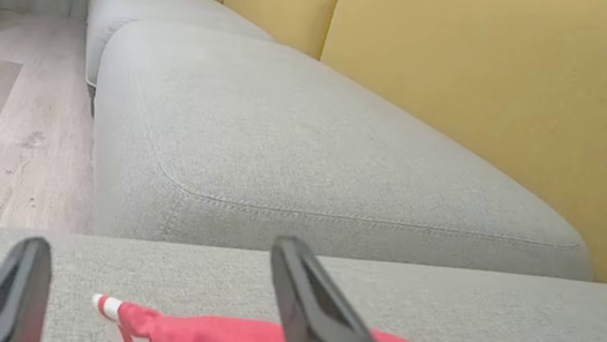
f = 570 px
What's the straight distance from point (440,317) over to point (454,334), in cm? 1.9 cm
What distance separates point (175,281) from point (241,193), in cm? 26.0 cm
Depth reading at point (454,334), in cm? 34.9 cm
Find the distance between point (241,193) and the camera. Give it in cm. 57.7 cm
